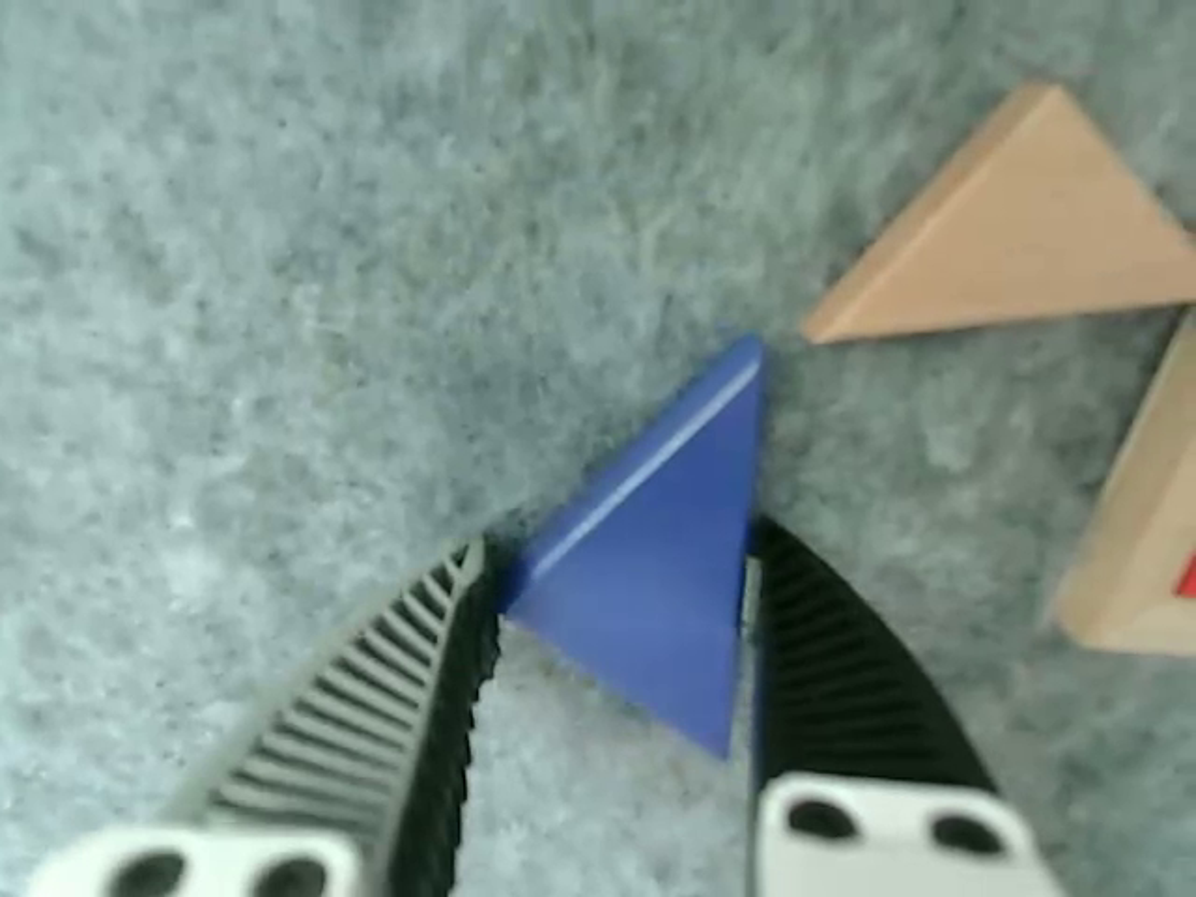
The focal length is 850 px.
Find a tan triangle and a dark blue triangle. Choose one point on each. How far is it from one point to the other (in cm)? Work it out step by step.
Tan triangle: at (1019, 225), depth ≈ 9.1 cm
Dark blue triangle: at (654, 542), depth ≈ 11.0 cm
Gap in the image plane ≈ 5.2 cm
Depth gap = 11.0 − 9.1 = 1.9 cm
Straight-line distance = √(gap in the image plane² + depth gap²) = √(5.2² + 1.9²) = 5.5 cm
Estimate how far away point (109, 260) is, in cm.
10.4
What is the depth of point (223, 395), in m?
0.11
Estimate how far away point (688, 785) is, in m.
0.14
